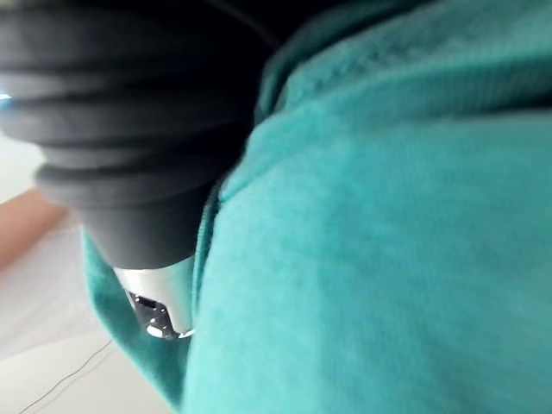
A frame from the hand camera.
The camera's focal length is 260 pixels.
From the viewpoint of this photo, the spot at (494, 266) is thirty-seven millimetres away.
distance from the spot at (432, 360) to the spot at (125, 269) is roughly seventy-one millimetres
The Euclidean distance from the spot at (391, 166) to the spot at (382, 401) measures thirty-seven millimetres.
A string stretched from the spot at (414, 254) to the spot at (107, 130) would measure sixty-one millimetres.
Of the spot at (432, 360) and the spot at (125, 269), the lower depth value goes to the spot at (432, 360).
